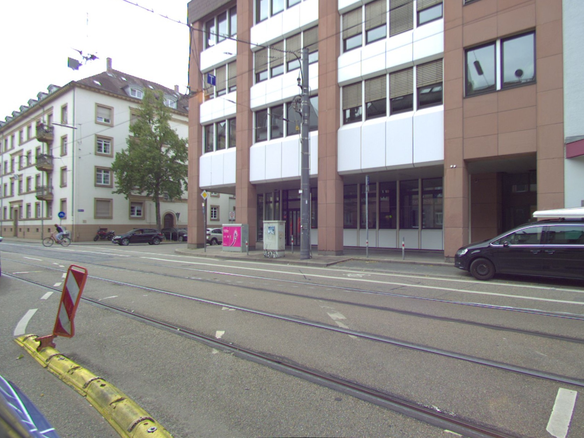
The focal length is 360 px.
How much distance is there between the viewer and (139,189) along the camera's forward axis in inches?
1458

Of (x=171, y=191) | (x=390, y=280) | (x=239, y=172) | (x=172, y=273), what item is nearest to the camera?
(x=390, y=280)

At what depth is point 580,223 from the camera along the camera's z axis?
8983 millimetres

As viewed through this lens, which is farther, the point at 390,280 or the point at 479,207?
the point at 479,207

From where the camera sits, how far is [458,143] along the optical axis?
43.3ft

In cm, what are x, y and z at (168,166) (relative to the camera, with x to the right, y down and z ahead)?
(-1196, -494, 3582)

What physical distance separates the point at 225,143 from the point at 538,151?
20434 mm

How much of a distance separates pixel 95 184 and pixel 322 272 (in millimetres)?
33600

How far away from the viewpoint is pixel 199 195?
23.9 meters

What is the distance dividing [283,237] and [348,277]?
626cm

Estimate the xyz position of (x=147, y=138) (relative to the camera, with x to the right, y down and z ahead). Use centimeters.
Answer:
(-1416, -765, 3632)

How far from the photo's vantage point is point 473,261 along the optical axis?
10816mm

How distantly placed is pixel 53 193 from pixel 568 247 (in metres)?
45.7

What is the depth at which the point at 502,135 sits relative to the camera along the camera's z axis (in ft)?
40.1

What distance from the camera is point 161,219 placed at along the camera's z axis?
4325 cm

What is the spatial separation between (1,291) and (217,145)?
16.4 m

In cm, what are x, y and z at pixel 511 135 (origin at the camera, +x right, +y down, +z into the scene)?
(746, -274, 1207)

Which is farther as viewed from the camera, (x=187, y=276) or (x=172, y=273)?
(x=172, y=273)

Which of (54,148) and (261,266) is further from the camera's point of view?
(54,148)

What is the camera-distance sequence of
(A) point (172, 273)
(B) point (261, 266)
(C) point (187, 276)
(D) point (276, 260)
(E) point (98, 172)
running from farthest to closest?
(E) point (98, 172), (D) point (276, 260), (B) point (261, 266), (A) point (172, 273), (C) point (187, 276)

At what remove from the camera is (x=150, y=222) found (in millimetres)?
42250

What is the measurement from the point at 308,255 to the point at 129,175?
81.2ft

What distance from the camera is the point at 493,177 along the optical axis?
15964mm
